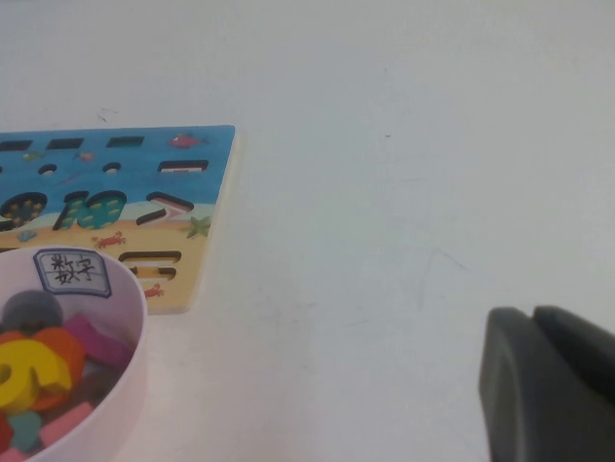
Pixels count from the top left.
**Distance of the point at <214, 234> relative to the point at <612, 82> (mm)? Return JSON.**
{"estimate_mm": 311}

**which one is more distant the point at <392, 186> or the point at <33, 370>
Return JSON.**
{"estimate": "point at <392, 186>"}

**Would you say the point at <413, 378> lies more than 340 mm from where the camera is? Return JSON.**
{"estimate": false}

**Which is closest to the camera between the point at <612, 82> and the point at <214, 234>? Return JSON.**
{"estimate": "point at <214, 234>"}

